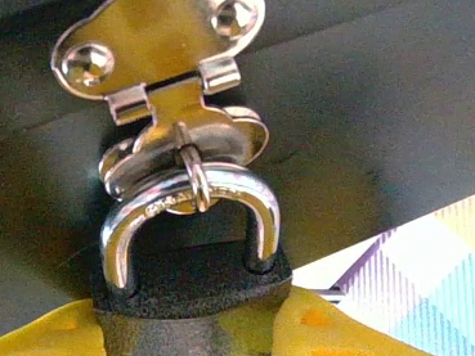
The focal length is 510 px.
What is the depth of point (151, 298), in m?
0.081
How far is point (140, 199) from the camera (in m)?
0.068
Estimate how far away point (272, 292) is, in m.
0.082
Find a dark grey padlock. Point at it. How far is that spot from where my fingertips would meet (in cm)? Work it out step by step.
Where the fingertips would meet: pixel (188, 326), depth ≈ 9.3 cm
Dark grey padlock: pixel (187, 325), depth ≈ 7.9 cm
Forward = object depth − fingertip depth = 7.9 − 9.3 = -1.4 cm
Right of the fingertips ≈ 0.0 cm
Down from the fingertips ≈ -0.5 cm
Total distance = √(forward² + right² + down²) = √((-1.4)² + 0.0² + (-0.5)²) = 1.5 cm
